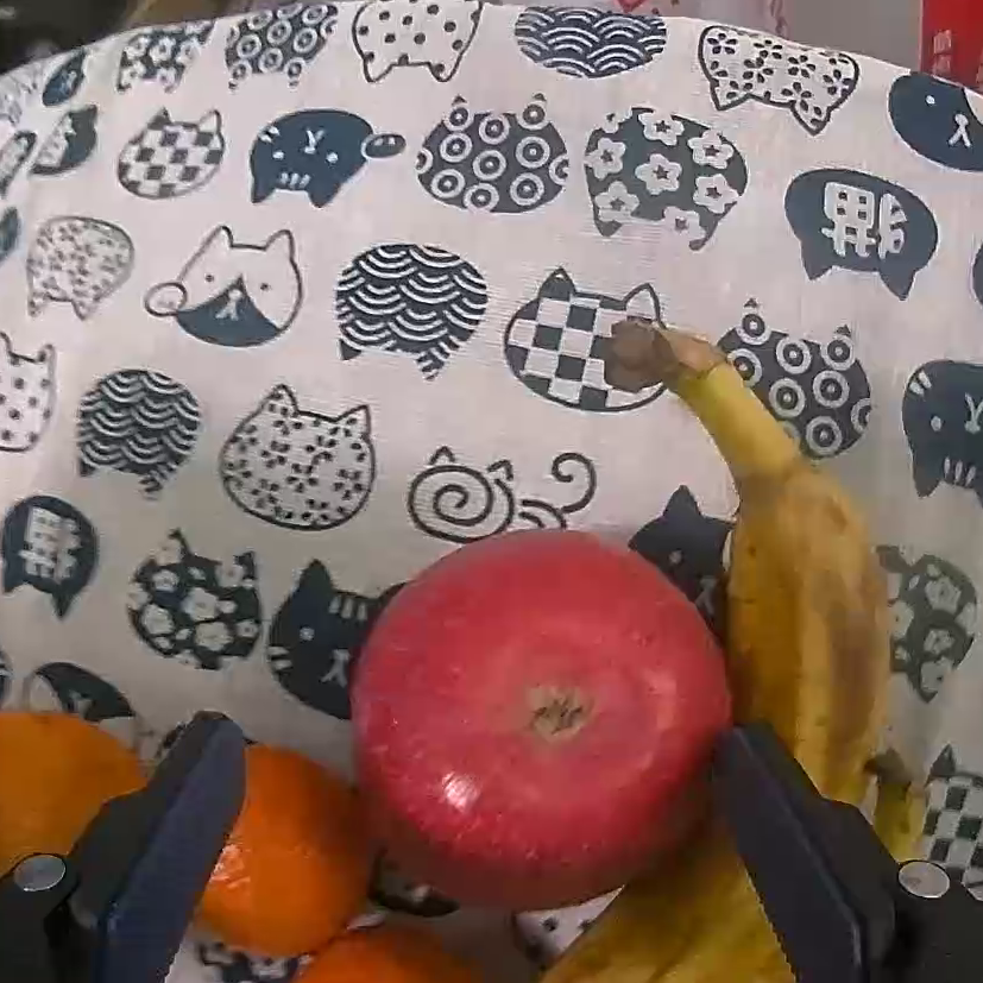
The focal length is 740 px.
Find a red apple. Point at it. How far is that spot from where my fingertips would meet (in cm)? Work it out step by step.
Where the fingertips would meet: pixel (483, 741), depth ≈ 12.9 cm
Red apple: pixel (539, 694), depth ≈ 10.7 cm
Ahead = object depth - fingertip depth = 10.7 - 12.9 = -2.2 cm
Right of the fingertips ≈ 0.8 cm
Down from the fingertips ≈ -1.3 cm
Straight-line distance = √(ahead² + right² + down²) = √((-2.2)² + 0.8² + (-1.3)²) = 2.7 cm
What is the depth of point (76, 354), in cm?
19.2
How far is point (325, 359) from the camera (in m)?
0.18
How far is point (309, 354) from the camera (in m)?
0.18
